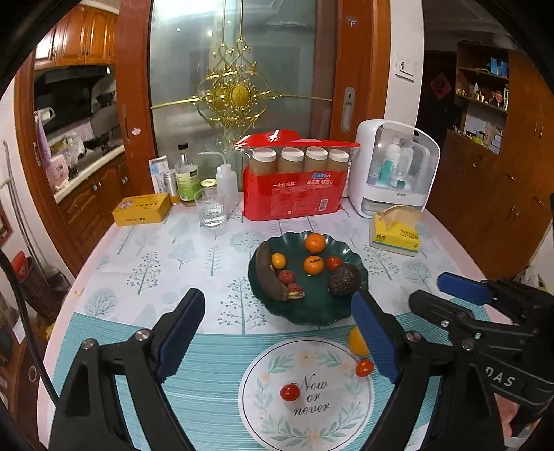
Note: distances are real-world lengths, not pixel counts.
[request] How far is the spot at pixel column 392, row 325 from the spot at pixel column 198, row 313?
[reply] 9.9 cm
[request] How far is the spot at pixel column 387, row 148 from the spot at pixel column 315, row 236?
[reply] 39.4 cm
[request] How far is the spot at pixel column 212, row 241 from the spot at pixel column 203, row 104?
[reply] 43.7 cm
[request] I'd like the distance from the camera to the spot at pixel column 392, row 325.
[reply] 8.1 cm
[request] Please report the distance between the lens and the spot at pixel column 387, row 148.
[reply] 56.5 cm
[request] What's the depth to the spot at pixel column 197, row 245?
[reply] 49.4 cm
